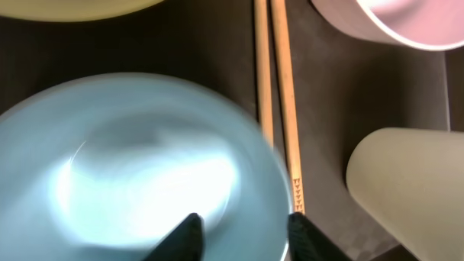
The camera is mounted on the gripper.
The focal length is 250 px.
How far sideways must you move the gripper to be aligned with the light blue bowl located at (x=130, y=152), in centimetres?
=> Left 5.5 cm
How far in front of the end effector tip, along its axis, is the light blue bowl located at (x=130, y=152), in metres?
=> 0.036 m
